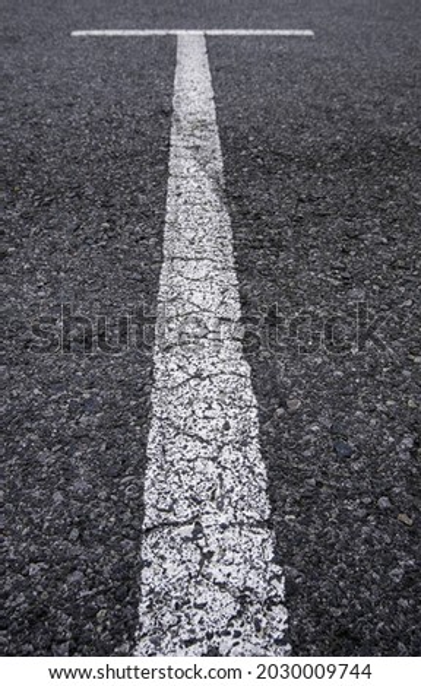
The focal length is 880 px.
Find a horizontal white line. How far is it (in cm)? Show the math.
Pixel: (189, 32)
Opposite edges: (72, 32), (312, 32)
Apparent size = 312 − 72 = 240 px
Physical size ≈ 90.0 cm
Depth = focal length × physical size ÷ apparent size = 880 × 90.0 ÷ 240 = 330.0 cm
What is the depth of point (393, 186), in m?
2.185
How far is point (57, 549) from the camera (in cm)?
148.1
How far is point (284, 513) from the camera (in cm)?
151.7
